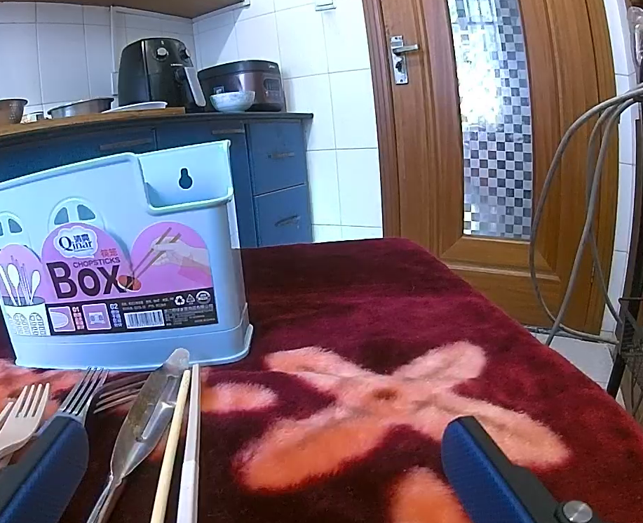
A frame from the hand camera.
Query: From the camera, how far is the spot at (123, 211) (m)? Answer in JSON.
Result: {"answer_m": 0.240}
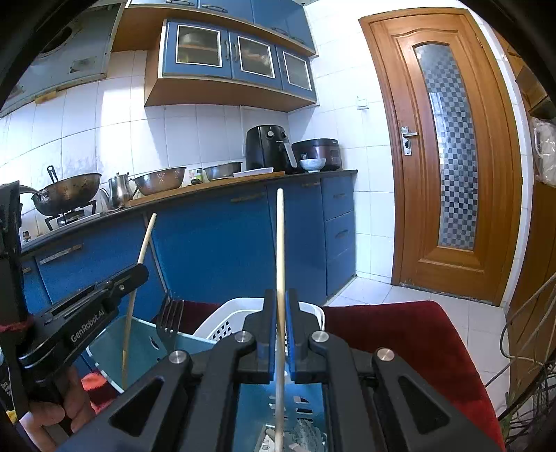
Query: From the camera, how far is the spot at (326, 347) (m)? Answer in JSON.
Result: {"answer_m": 0.070}
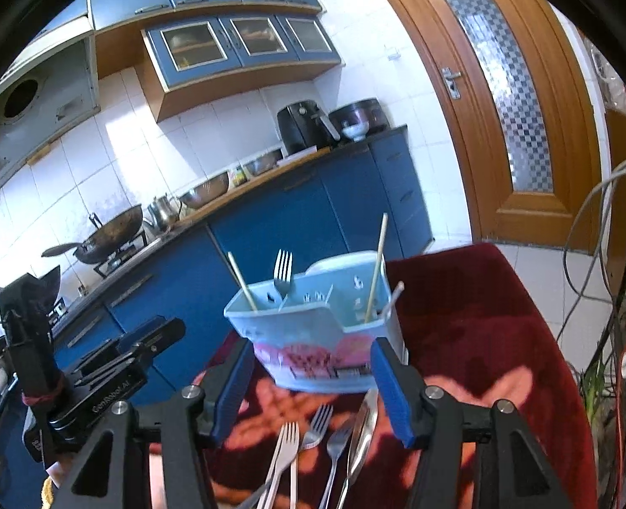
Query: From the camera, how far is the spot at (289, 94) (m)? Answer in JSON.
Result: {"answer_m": 1.449}
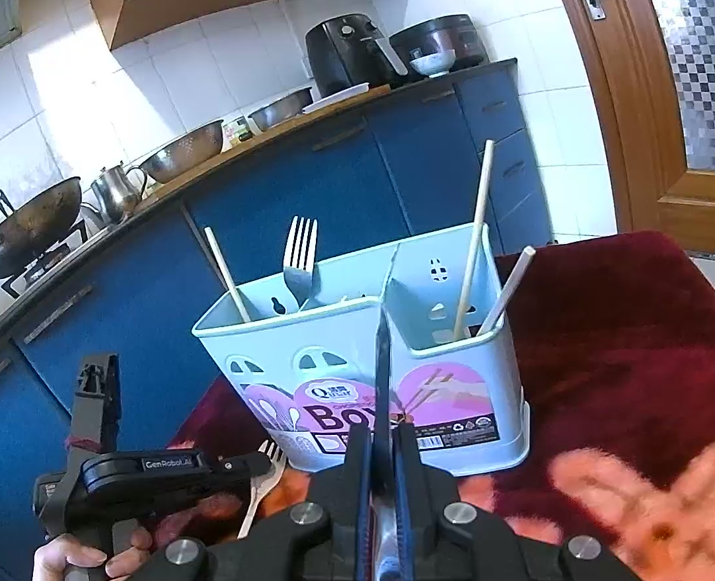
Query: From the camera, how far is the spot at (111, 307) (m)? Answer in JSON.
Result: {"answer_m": 0.600}
